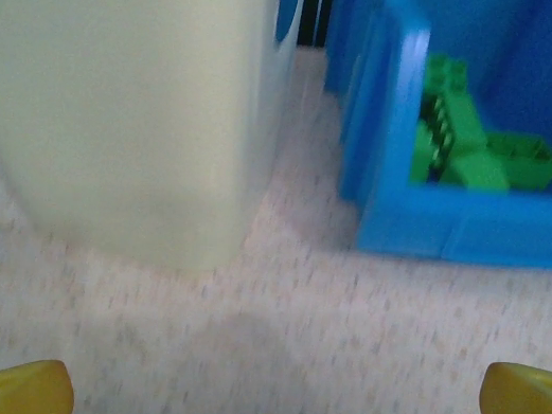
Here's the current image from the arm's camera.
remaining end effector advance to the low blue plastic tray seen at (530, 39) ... 27 cm.
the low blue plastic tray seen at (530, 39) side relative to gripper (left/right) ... Right.
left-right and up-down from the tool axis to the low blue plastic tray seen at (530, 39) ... 19 cm to the right / 6 cm up.
